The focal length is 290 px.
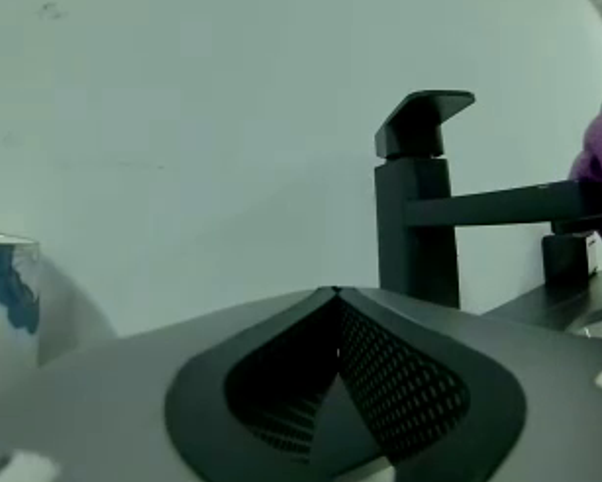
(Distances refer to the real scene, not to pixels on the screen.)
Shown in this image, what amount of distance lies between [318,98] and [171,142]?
4.95 inches

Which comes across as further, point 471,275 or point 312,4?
point 471,275

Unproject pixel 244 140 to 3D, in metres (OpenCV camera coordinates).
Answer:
(-0.044, -0.073, 0.210)

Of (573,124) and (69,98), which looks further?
(573,124)

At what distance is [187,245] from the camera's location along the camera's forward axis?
200mm

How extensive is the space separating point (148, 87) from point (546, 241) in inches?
20.73

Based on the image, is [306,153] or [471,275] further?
[471,275]

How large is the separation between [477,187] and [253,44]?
296mm

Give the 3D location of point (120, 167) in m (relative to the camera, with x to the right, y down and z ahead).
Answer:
(-0.120, -0.042, 0.179)

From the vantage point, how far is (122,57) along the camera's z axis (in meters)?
0.170

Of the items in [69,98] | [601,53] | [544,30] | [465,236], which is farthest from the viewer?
[601,53]

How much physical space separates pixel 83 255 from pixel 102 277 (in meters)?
0.018

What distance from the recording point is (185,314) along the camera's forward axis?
202 millimetres

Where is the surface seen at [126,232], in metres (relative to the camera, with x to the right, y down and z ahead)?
(-0.112, -0.001, 0.184)

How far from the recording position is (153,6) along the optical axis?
0.172 metres

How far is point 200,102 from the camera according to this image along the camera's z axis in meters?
0.196

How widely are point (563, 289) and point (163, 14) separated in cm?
56.1

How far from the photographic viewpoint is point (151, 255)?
19.2 cm

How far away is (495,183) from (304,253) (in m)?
0.275

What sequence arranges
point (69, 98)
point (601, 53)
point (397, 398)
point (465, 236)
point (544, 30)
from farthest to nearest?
point (601, 53) → point (544, 30) → point (465, 236) → point (69, 98) → point (397, 398)

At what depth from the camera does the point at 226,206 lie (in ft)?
0.685

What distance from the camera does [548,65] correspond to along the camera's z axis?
1.426 ft

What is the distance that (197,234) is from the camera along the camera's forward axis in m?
0.202
